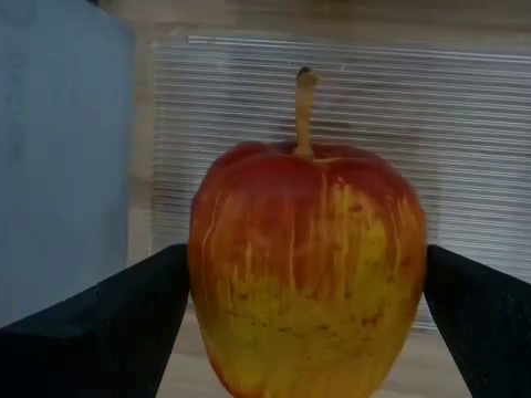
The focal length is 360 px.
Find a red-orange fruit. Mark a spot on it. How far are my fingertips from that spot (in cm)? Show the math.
Where the fingertips would meet: at (313, 264), depth ≈ 11.0 cm
Red-orange fruit: at (305, 281), depth ≈ 8.1 cm
Forward = object depth - fingertip depth = 8.1 - 11.0 = -2.9 cm
Right of the fingertips ≈ -0.4 cm
Down from the fingertips ≈ -0.1 cm
Distance = √(forward² + right² + down²) = √((-2.9)² + (-0.4)² + (-0.1)²) = 2.9 cm
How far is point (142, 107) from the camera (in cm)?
14.8
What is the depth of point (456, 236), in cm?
14.4
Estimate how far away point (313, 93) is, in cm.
13.8
